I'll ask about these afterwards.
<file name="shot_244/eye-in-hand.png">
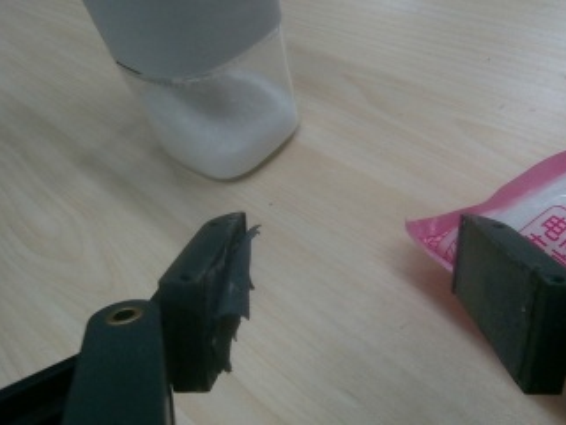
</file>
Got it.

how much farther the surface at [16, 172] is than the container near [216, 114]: 6.8 centimeters
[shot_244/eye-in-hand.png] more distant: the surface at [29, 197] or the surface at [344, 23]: the surface at [344, 23]
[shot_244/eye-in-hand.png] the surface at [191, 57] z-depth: 16.1 centimeters
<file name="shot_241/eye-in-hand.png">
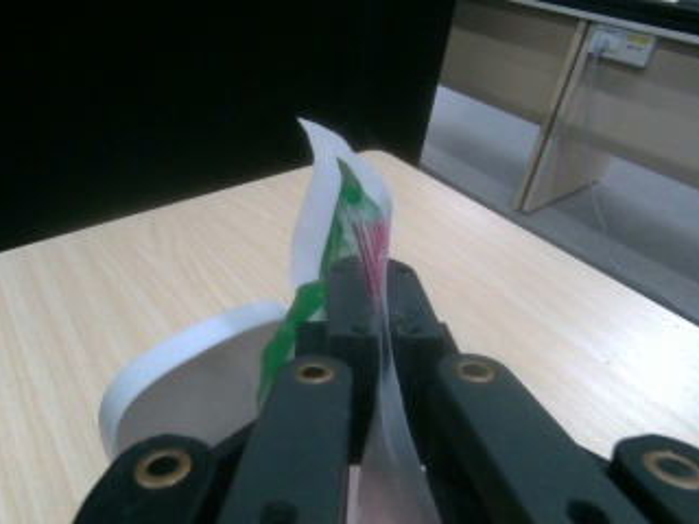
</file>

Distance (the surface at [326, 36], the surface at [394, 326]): 113.9 centimeters
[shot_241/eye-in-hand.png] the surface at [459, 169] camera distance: 210.7 centimeters
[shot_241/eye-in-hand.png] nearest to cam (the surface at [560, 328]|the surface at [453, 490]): the surface at [453, 490]
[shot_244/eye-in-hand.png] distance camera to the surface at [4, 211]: 23.9 centimeters
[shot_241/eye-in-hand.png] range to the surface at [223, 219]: 49.9 centimeters
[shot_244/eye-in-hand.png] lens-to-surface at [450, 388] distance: 13.6 centimeters
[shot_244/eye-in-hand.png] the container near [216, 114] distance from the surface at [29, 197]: 13.6 centimeters
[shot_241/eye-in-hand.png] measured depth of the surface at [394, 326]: 8.4 centimeters
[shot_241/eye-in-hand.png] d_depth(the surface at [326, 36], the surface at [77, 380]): 76.4 centimeters
